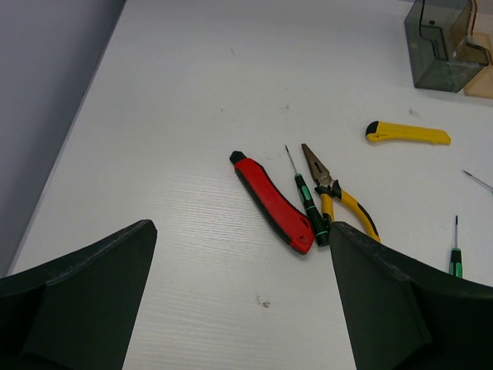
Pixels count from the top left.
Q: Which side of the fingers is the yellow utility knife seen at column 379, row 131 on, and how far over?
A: 7.0 inches to the right.
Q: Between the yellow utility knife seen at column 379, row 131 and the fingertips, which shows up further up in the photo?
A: The yellow utility knife seen at column 379, row 131.
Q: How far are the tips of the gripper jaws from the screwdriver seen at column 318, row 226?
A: 9.5 inches.
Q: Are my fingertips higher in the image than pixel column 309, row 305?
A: Yes.
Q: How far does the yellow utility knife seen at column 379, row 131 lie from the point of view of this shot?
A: 17.5 inches.
